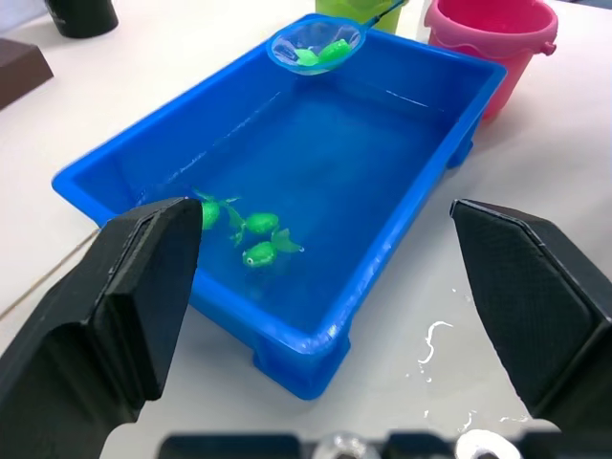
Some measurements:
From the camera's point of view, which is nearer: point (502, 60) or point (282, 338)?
Point (282, 338).
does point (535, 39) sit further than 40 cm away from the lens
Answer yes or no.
No.
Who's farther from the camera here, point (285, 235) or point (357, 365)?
Point (285, 235).
